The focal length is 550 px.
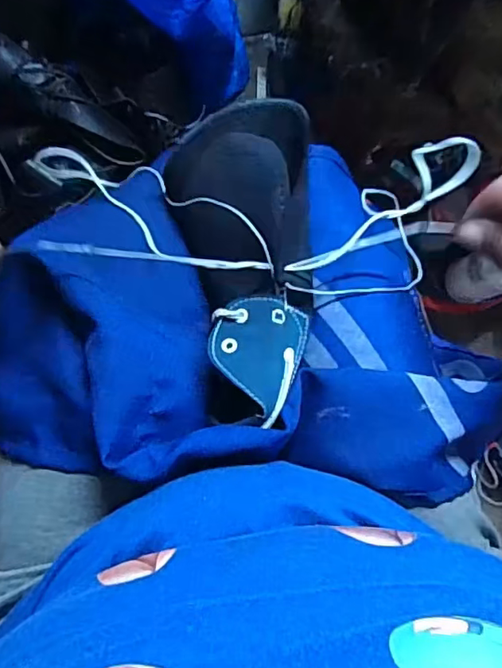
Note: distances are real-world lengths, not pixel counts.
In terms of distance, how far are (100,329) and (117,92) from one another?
435mm

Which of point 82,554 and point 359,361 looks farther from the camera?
point 359,361

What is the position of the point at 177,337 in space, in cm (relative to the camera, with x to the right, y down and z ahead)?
(-4.5, 0.2, 33.8)

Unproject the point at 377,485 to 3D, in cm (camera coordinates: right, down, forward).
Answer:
(7.5, 9.0, 32.6)

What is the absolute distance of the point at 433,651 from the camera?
0.161 meters

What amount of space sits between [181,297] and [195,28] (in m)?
0.360

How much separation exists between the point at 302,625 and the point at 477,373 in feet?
0.957

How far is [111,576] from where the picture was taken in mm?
244

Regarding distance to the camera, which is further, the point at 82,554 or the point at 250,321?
the point at 250,321

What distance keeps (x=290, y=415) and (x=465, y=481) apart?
0.130 metres

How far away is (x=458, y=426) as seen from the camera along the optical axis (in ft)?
1.091

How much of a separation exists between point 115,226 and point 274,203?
0.107 meters

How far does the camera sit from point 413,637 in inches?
6.56

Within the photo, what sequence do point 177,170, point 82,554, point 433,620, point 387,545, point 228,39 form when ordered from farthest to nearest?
1. point 228,39
2. point 177,170
3. point 82,554
4. point 387,545
5. point 433,620

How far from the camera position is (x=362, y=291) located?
1.171 ft

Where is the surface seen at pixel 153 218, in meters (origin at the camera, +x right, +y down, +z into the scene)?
(-0.064, -0.077, 0.366)

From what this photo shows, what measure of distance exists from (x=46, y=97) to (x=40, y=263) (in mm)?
349

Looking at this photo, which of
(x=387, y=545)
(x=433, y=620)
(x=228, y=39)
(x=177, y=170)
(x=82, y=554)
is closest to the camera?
(x=433, y=620)

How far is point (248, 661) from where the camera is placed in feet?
0.549

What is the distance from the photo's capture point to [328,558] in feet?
0.722

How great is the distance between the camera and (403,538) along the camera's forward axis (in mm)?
242

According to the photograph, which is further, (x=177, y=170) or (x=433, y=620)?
(x=177, y=170)

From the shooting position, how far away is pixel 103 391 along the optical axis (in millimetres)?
303
